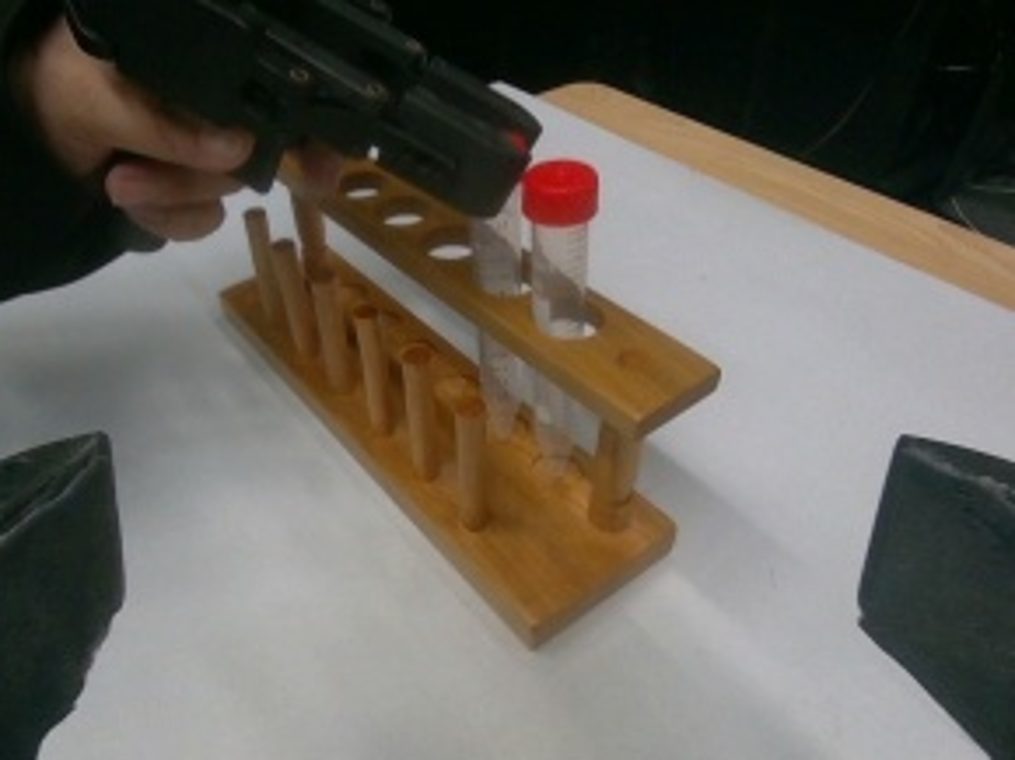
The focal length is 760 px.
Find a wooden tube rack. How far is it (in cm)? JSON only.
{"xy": [551, 534], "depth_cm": 26.5}
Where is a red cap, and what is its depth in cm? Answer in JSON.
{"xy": [558, 183], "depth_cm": 20.7}
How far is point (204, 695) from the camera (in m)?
0.246
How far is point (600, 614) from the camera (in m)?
0.259
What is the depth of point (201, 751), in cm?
23.2
